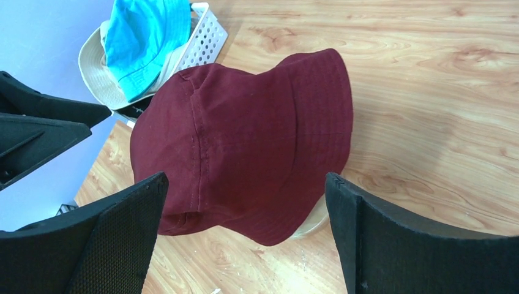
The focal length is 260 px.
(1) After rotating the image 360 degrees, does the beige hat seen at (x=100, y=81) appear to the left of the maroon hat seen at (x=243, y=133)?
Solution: Yes
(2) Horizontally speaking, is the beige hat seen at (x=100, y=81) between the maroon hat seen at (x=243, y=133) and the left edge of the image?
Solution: Yes
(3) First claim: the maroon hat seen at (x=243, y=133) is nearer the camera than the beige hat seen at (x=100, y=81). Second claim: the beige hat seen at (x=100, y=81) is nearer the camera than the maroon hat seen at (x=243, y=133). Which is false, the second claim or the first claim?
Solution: The second claim
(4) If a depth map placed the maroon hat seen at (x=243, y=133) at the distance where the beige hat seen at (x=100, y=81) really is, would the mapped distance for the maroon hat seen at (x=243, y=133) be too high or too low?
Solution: Too high
